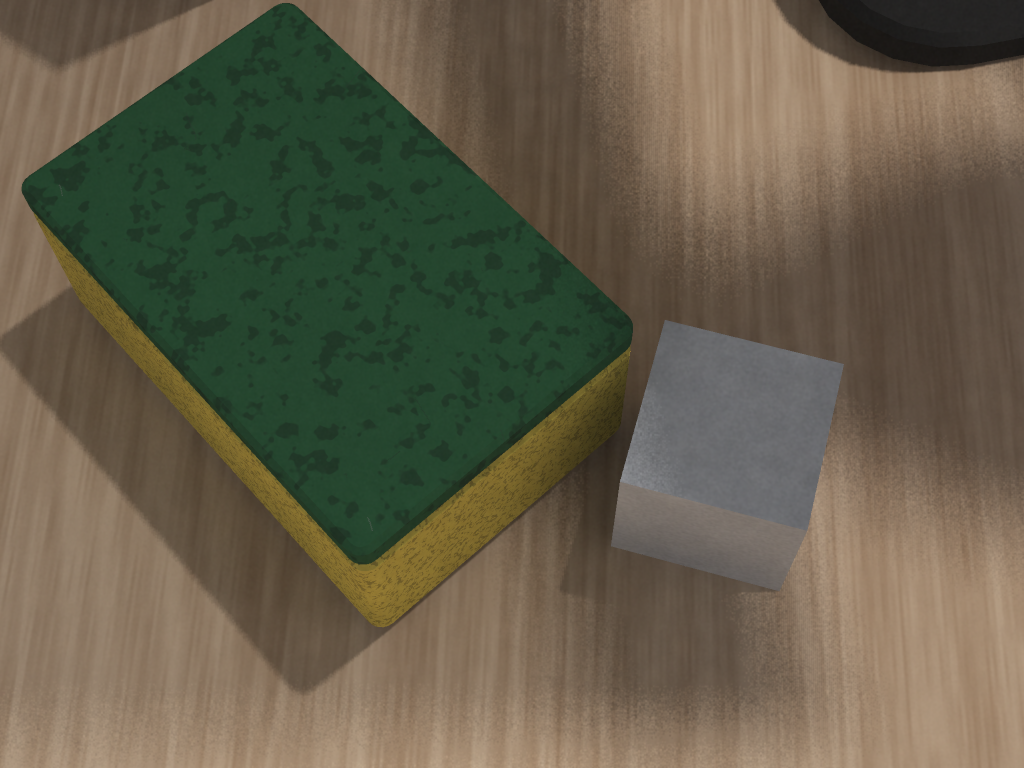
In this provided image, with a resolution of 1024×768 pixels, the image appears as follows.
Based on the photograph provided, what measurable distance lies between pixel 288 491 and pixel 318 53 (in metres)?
0.079

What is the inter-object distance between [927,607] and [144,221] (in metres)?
0.145

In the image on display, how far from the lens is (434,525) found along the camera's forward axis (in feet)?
0.793

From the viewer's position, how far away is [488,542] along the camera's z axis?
10.66 inches

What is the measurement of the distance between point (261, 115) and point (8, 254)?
66mm

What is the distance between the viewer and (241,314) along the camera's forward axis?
24.6 cm

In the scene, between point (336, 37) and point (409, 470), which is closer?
point (409, 470)

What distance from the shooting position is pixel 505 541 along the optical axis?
10.66 inches

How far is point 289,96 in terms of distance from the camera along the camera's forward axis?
26.4cm

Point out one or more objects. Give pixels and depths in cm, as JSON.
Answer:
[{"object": "block", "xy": [726, 455], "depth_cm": 24.5}]

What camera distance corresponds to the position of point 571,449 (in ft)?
0.871

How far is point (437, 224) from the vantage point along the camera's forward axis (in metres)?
0.253

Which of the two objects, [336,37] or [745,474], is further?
[336,37]

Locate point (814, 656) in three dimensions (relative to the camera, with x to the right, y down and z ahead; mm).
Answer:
(50, 45, 262)

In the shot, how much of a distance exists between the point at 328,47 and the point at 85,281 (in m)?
0.057

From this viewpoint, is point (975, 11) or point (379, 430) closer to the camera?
point (379, 430)

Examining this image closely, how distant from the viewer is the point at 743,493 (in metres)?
0.243

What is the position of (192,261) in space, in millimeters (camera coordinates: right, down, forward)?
(-51, -20, 250)
